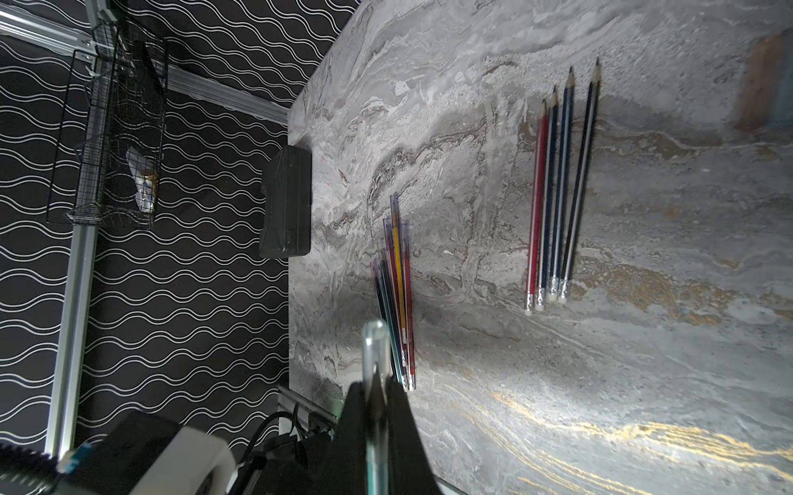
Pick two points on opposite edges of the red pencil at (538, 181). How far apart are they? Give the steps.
Actual size ≈ 18.4 cm
Edge pixels: (529, 313), (544, 99)
Apparent size = √((544 - 529)² + (313 - 99)²) = 215 px
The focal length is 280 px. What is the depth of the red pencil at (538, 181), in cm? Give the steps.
Distance from the camera = focal length · actual size / apparent size = 280 · 18.4 / 215 = 24.0 cm
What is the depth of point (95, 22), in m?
0.519
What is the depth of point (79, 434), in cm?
50.4
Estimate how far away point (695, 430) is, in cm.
17.3
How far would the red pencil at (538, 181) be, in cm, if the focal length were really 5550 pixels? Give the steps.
Distance from the camera = focal length · actual size / apparent size = 5550 · 18.4 / 215 = 475.0 cm
